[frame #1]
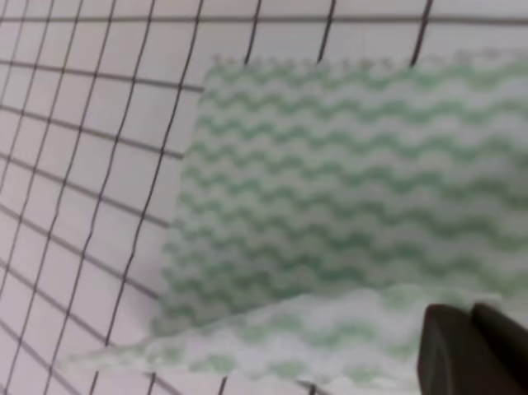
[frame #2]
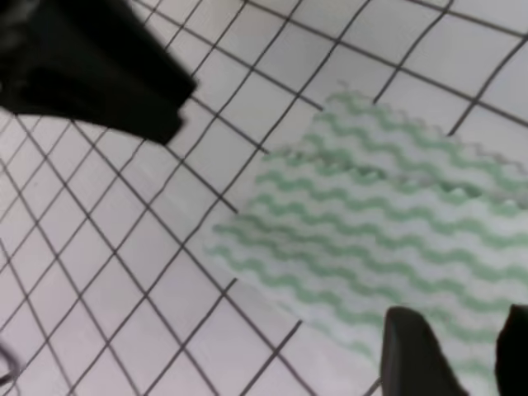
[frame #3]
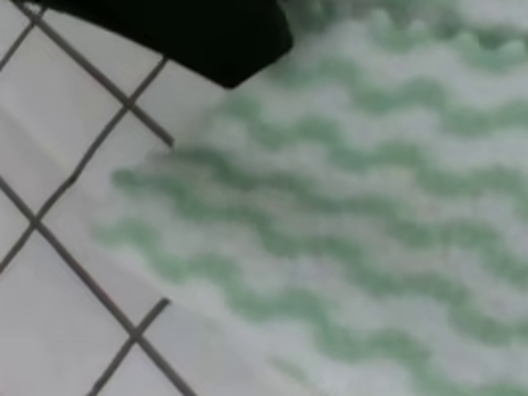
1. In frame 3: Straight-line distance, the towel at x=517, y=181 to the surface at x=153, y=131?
9.3 cm
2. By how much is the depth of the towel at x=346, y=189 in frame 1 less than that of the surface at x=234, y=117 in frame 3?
6.3 cm
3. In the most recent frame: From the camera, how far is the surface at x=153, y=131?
29.7 cm
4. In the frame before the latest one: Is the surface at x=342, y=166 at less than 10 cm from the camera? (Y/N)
N
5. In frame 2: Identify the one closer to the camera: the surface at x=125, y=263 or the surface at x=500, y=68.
The surface at x=500, y=68
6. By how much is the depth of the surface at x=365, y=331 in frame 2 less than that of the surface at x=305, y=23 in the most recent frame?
5.2 cm
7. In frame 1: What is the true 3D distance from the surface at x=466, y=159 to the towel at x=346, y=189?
5.0 cm
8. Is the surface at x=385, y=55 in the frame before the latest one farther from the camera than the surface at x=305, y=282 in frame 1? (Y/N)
Y
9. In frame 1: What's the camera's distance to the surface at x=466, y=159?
19.4 cm
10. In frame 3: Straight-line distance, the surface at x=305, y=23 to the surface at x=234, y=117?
2.7 cm
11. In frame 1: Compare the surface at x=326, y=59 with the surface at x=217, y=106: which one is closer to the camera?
The surface at x=326, y=59
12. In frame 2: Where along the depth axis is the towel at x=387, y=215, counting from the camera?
24.4 cm
